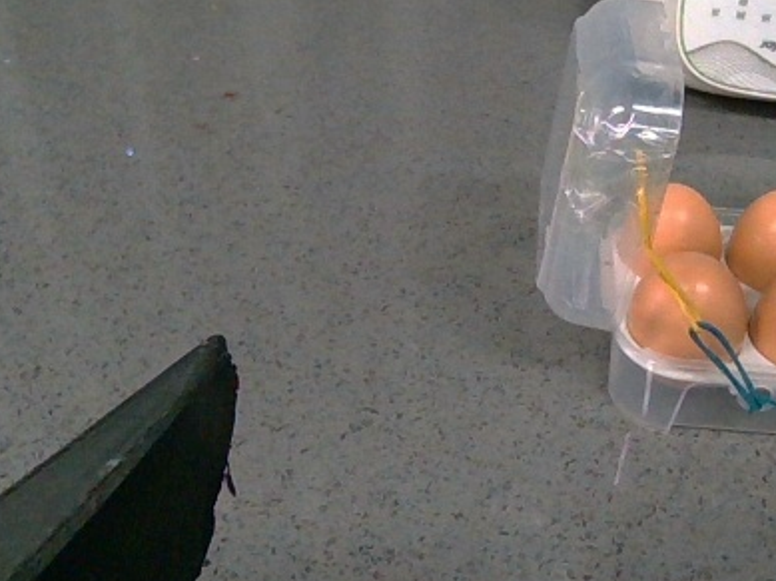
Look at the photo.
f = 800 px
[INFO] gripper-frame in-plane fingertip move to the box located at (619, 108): 30 millimetres to the right, 25 millimetres down.
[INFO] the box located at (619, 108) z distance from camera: 236 millimetres.
